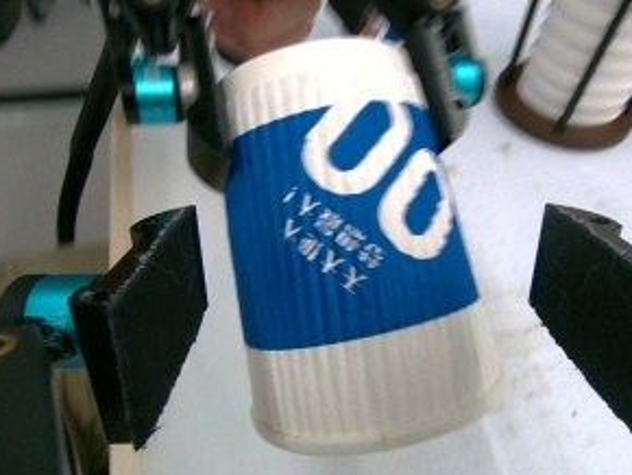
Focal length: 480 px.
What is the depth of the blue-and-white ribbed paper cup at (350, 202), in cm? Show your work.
Real size ≈ 9.8 cm
Edge pixels: (329, 39), (383, 448)
Size in the image = √((383 − 329)² + (448 − 39)²) = 413 px
Distance = focal length × real size ÷ size in the image = 480 × 9.8 ÷ 413 = 11.4 cm
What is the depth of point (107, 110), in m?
0.35
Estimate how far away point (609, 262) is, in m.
0.08
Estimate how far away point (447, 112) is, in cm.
13.8
